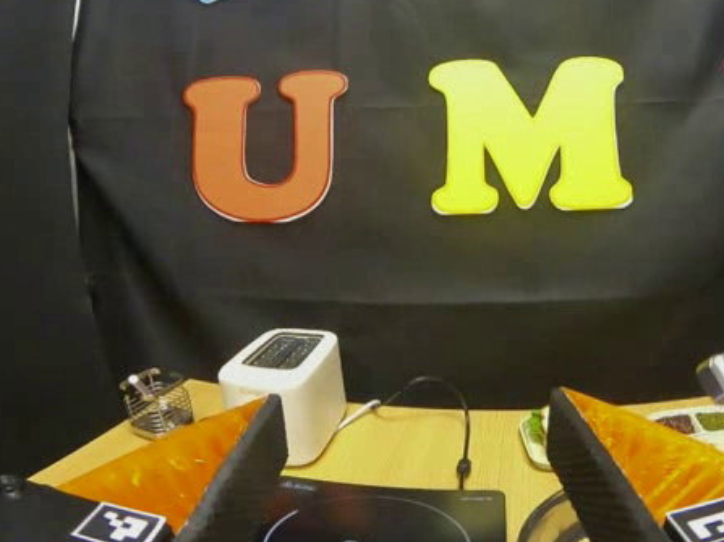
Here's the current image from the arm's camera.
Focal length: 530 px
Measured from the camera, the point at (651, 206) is 731 mm away.
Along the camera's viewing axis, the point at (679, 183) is 713 mm out.
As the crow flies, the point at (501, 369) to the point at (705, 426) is 352 mm.
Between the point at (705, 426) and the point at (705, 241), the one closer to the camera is the point at (705, 426).
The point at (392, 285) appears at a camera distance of 841 mm.
